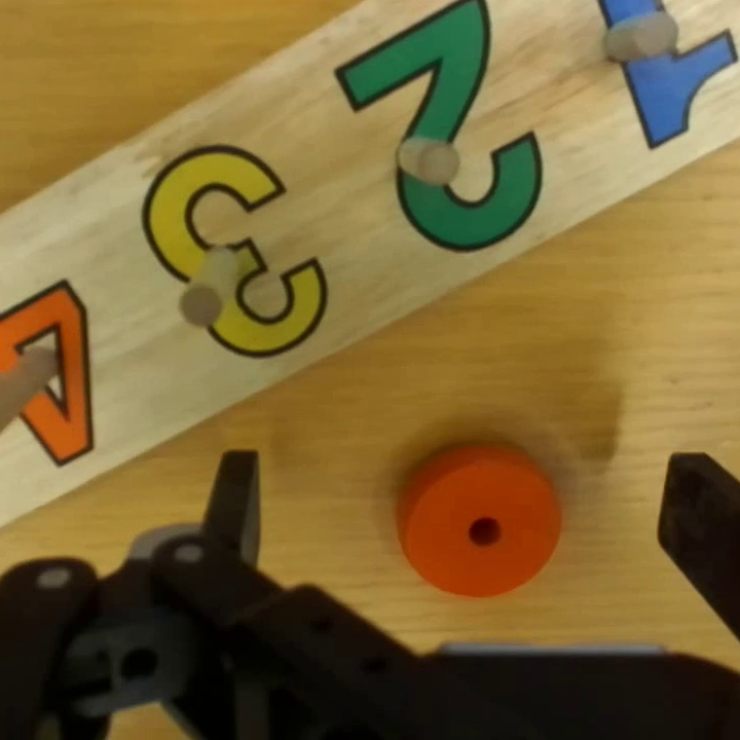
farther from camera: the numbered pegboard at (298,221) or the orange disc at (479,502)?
orange disc
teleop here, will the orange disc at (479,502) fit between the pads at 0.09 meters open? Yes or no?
yes
